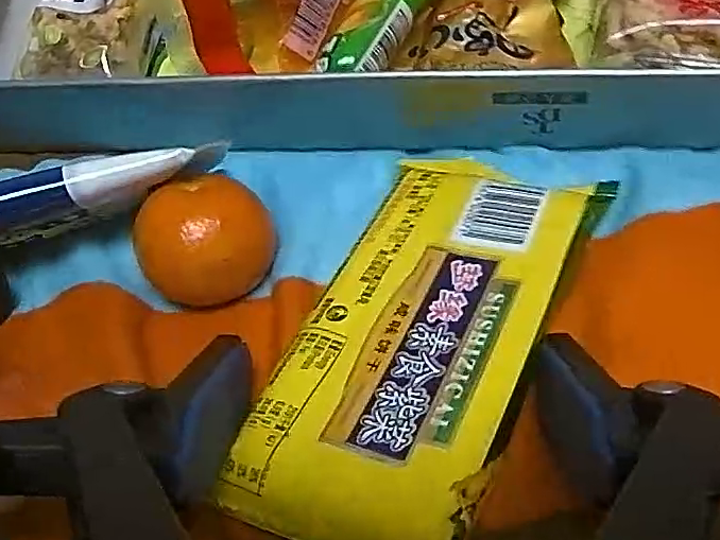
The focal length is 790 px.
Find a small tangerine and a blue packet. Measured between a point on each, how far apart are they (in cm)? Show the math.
Small tangerine: at (203, 238), depth ≈ 17.6 cm
Blue packet: at (33, 201), depth ≈ 17.3 cm
Gap across the image ≈ 4.3 cm
Depth gap = 17.6 - 17.3 = 0.3 cm
Distance = sqrt(gap across the image^2 + depth gap^2) = sqrt(4.3^2 + 0.3^2) = 4.3 cm
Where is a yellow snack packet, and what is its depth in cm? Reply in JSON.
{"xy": [415, 355], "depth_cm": 13.9}
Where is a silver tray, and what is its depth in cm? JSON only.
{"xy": [491, 111], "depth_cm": 20.1}
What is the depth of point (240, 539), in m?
0.124
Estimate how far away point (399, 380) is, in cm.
13.5
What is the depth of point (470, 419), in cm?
12.8
